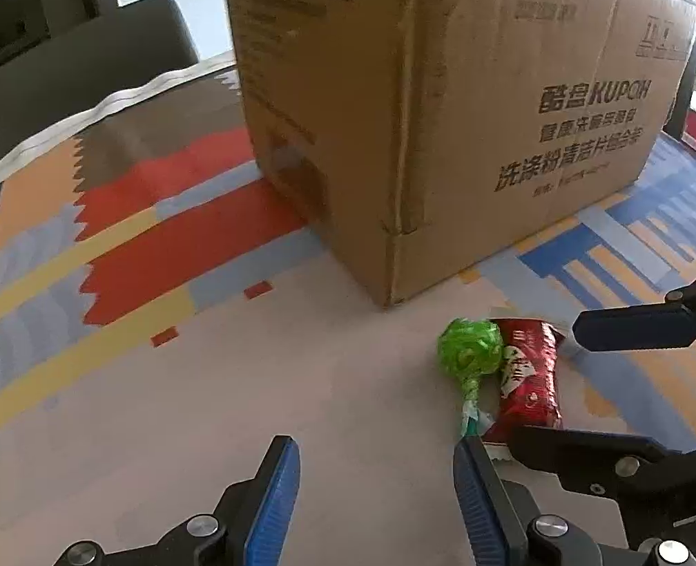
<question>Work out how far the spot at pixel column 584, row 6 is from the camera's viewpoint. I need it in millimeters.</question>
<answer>Roughly 111 millimeters</answer>
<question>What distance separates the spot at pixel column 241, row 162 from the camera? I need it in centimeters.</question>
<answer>Roughly 28.2 centimeters</answer>
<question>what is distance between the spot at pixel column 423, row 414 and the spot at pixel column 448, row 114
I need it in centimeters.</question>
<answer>Roughly 10.6 centimeters</answer>
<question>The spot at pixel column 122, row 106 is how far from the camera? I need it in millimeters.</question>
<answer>Roughly 412 millimeters</answer>
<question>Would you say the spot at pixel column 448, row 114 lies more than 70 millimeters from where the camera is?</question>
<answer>Yes</answer>
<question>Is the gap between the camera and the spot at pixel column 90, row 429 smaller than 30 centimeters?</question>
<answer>Yes</answer>
